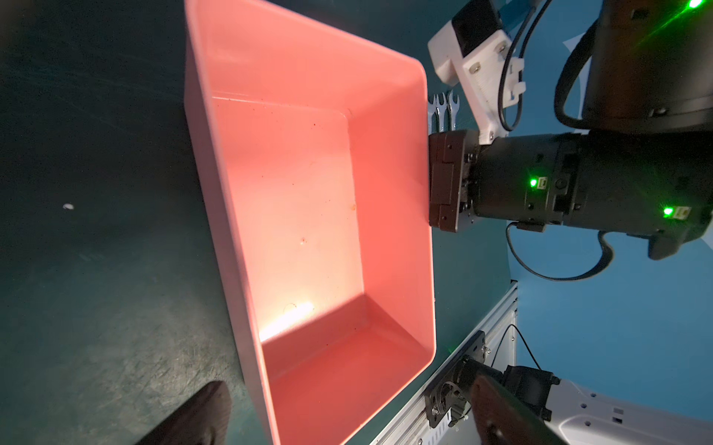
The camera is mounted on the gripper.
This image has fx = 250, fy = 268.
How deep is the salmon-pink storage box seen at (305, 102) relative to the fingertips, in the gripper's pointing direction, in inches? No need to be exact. 7 inches.
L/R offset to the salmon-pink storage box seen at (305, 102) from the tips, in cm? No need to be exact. 4 centimeters to the left.
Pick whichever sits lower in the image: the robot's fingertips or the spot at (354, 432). The spot at (354, 432).
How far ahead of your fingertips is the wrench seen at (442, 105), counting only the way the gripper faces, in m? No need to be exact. 0.31 meters.
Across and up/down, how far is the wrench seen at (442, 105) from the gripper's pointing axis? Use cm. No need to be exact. 12 centimeters to the right; 8 centimeters up.
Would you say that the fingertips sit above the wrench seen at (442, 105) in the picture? No.
